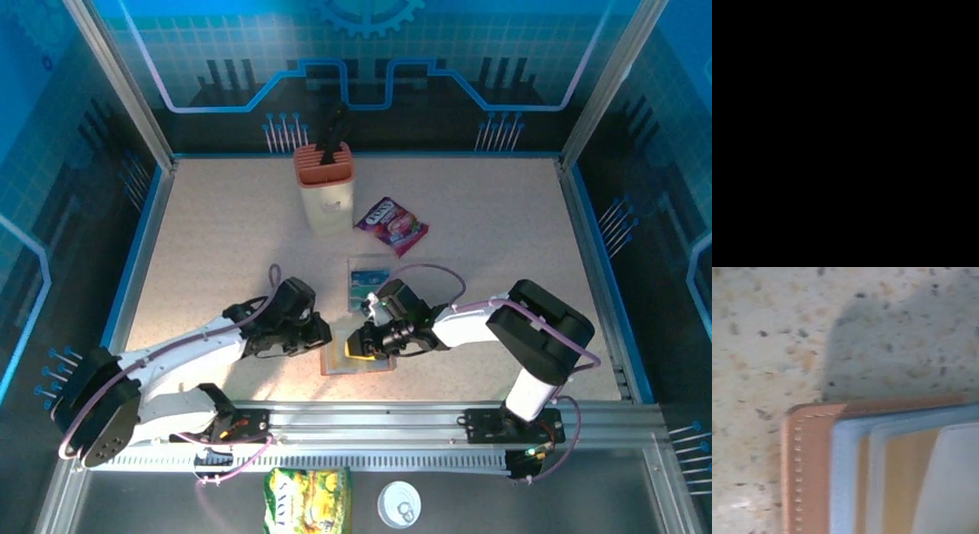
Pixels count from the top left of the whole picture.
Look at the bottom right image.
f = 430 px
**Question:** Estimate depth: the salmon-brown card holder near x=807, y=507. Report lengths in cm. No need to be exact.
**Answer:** 13 cm

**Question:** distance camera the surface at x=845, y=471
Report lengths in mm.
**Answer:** 132 mm

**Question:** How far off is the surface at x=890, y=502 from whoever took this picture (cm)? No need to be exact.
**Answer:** 14 cm

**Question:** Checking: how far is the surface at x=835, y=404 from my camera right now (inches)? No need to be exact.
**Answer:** 5 in

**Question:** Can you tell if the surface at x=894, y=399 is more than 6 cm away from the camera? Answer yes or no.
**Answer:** yes

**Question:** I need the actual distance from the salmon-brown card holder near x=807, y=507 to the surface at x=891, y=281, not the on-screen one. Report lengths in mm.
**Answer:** 70 mm

